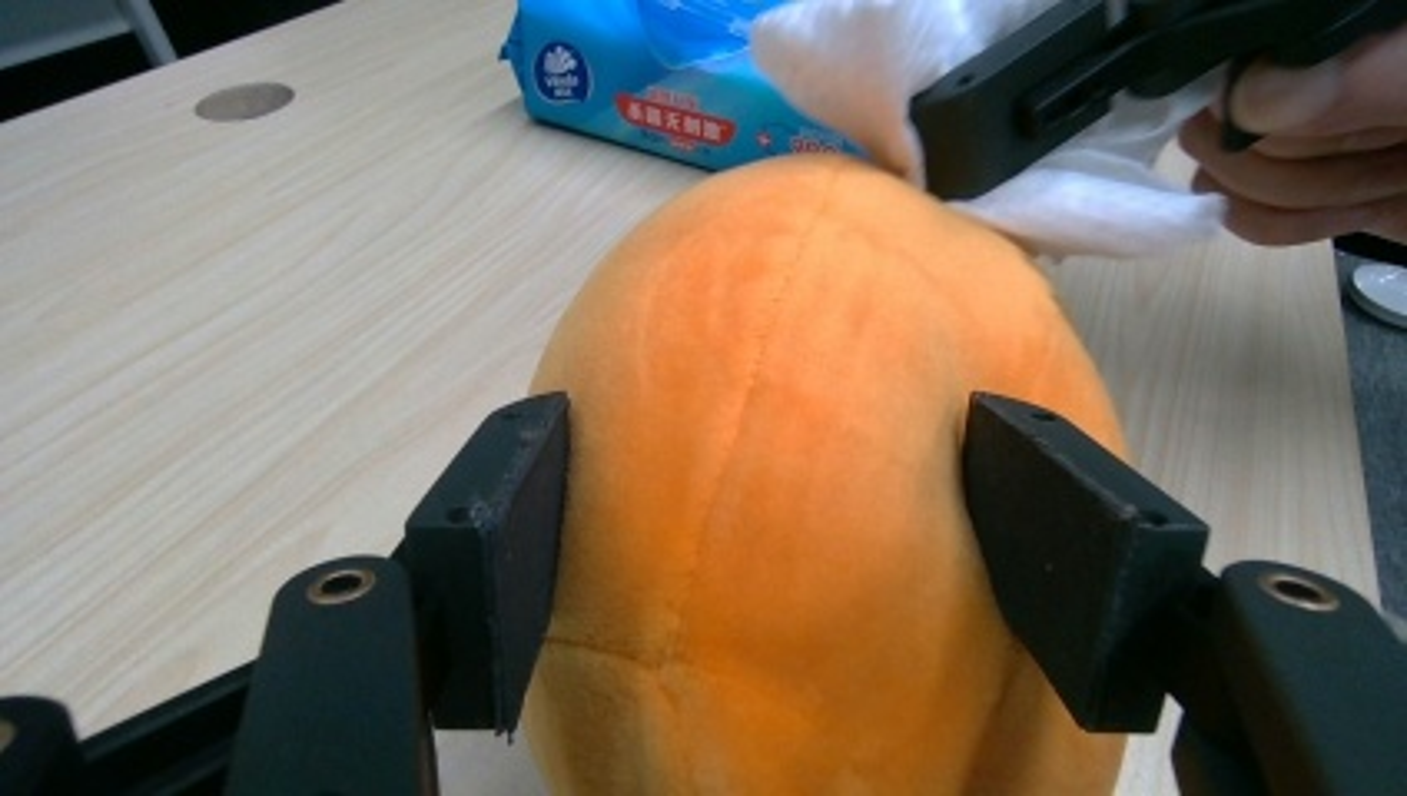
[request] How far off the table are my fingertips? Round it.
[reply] 8 centimetres
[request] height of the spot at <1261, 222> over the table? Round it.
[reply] 7 centimetres
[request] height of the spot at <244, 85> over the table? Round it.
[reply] 0 centimetres
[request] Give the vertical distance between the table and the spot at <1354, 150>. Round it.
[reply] 9 centimetres
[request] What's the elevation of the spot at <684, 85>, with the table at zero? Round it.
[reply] 4 centimetres
